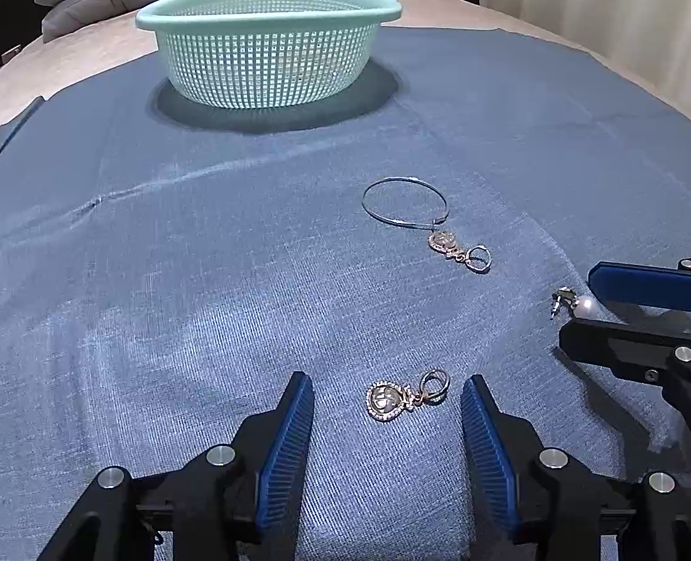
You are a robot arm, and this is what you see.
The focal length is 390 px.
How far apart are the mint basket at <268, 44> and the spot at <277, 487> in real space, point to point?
About 220 millimeters.
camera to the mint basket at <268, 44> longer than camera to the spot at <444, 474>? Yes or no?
Yes.
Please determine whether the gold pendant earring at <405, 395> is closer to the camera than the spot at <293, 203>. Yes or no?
Yes.
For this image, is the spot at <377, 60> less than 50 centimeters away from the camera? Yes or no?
Yes.
